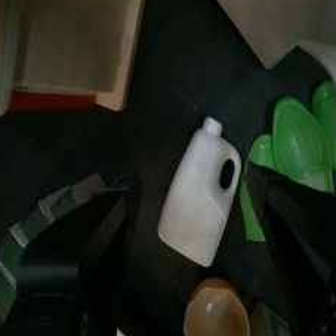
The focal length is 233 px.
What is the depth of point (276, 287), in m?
0.171
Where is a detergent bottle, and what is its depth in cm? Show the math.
Position in the image: (198, 196)
Opposite edges: (173, 181), (233, 200)
Apparent span = sqrt((233 - 173)^2 + (200 - 181)^2) = 63 px
Real span: about 4.0 cm
Depth = focal length * real span / apparent span = 233 * 4.0 / 63 = 14.8 cm
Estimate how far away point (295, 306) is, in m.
0.099
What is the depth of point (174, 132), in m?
0.170
